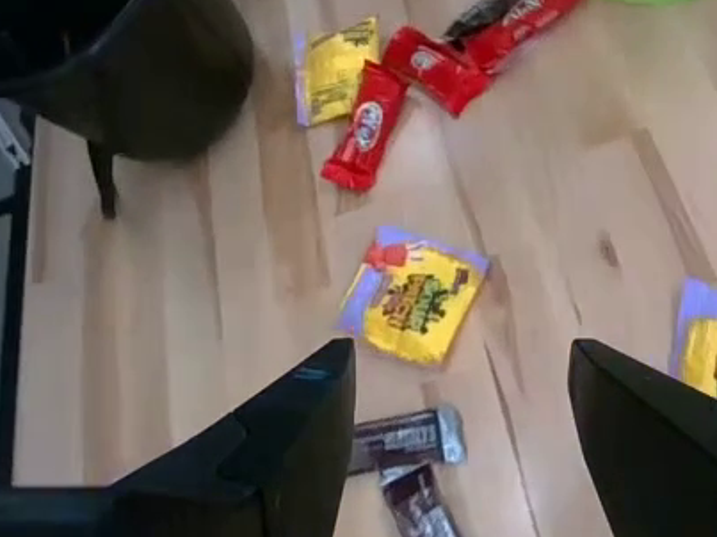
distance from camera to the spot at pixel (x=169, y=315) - 17.3 inches
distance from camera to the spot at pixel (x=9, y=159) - 22.8 inches
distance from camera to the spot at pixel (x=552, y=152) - 14.0 inches
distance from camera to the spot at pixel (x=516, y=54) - 15.2 inches
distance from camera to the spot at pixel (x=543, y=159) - 14.0 inches
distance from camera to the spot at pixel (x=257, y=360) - 15.6 inches
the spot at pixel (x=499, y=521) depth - 11.8 inches
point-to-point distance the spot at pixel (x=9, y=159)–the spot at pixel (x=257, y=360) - 14.1 inches
